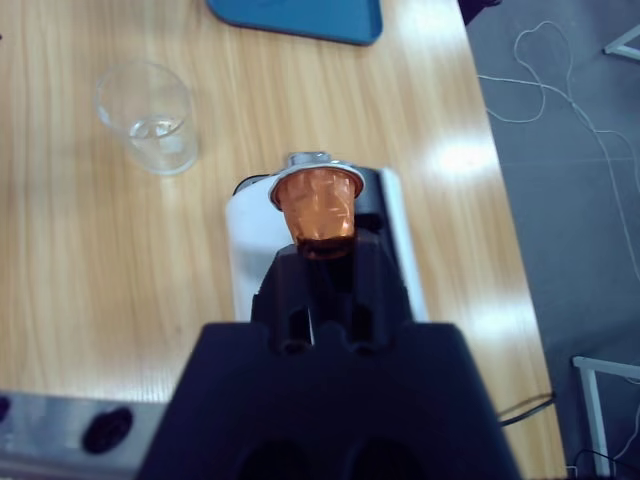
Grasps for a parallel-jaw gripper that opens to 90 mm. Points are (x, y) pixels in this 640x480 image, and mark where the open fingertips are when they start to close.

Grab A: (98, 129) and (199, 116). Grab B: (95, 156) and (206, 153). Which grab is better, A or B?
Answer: A

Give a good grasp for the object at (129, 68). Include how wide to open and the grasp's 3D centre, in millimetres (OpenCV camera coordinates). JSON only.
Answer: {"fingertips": [[109, 133], [201, 128]], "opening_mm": 90, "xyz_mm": [-183, -132, 317]}

